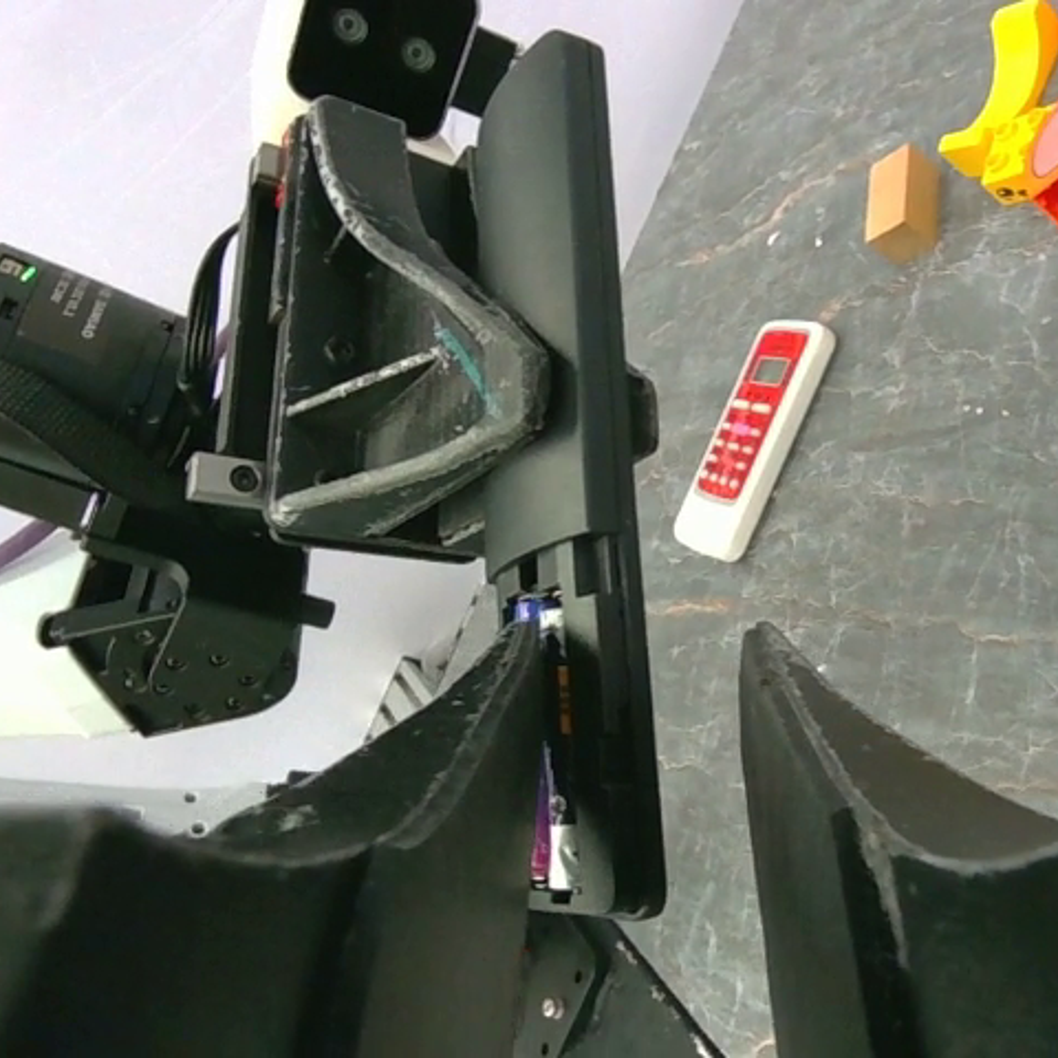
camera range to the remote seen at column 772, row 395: 50 cm
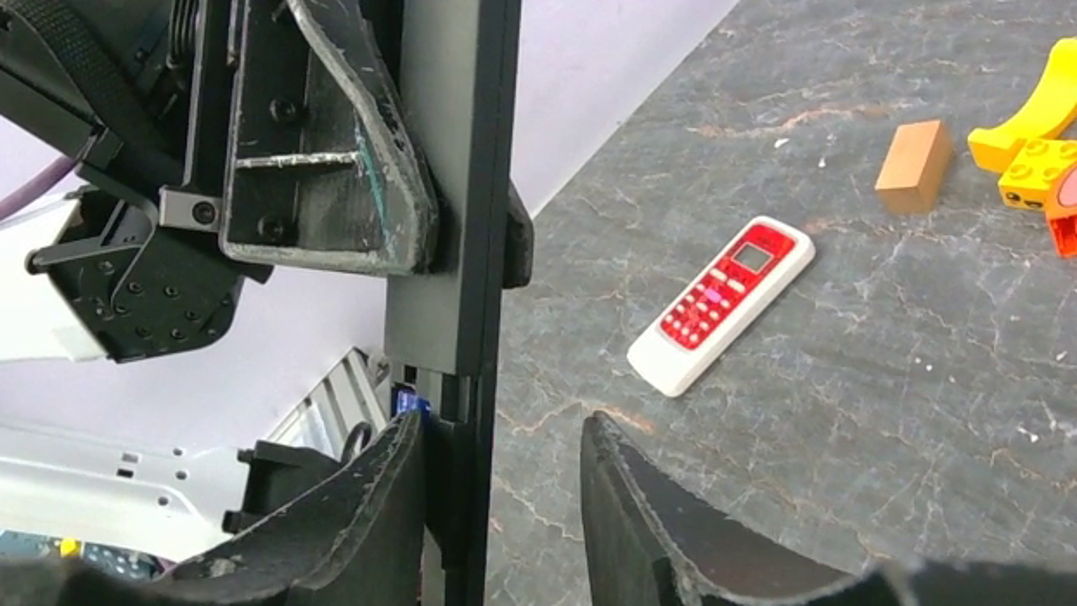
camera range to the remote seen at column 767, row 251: 47 cm
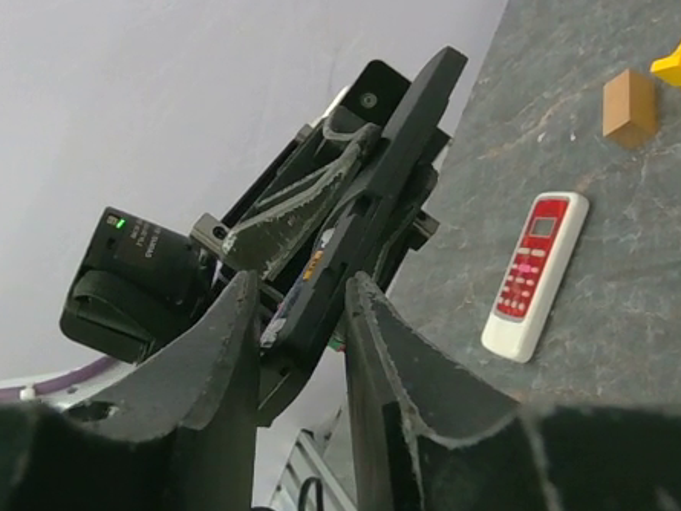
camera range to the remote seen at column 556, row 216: 50 cm
